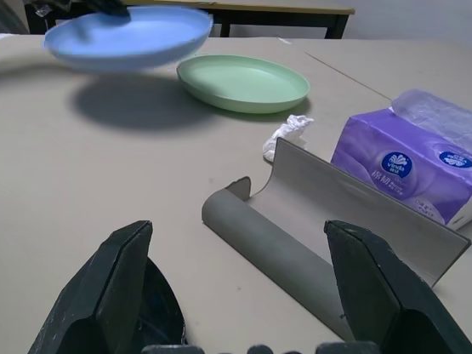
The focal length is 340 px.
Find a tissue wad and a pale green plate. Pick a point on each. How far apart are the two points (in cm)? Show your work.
Tissue wad: pixel (406, 161), depth ≈ 27.6 cm
Pale green plate: pixel (231, 82), depth ≈ 50.7 cm
Difference across the image ≈ 19.3 cm
Depth difference = 50.7 - 27.6 = 23.1 cm
Straight-line distance = sqrt(difference across the image^2 + depth difference^2) = sqrt(19.3^2 + 23.1^2) = 30.1 cm
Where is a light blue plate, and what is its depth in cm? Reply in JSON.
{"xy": [162, 34], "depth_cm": 42.3}
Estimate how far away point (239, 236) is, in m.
0.236
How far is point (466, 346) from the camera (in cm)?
6.6
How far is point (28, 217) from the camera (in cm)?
24.8
